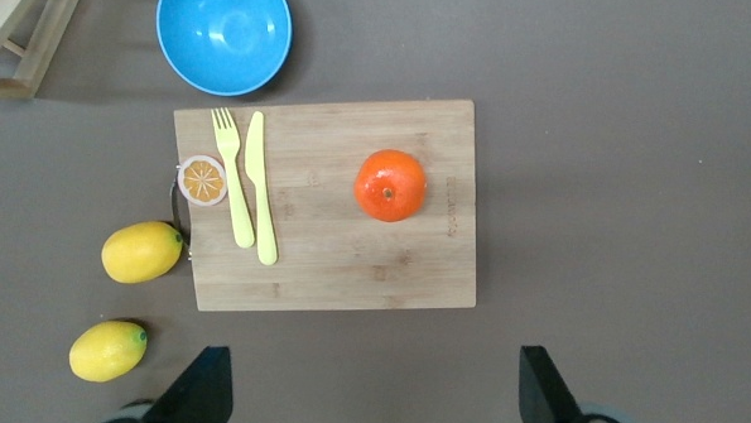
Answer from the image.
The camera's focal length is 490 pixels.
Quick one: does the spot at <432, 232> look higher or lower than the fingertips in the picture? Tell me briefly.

In the picture, the spot at <432, 232> appears higher than the fingertips.

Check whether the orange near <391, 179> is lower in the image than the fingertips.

No.

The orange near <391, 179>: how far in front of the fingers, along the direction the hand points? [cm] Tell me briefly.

It's 31.9 centimeters.

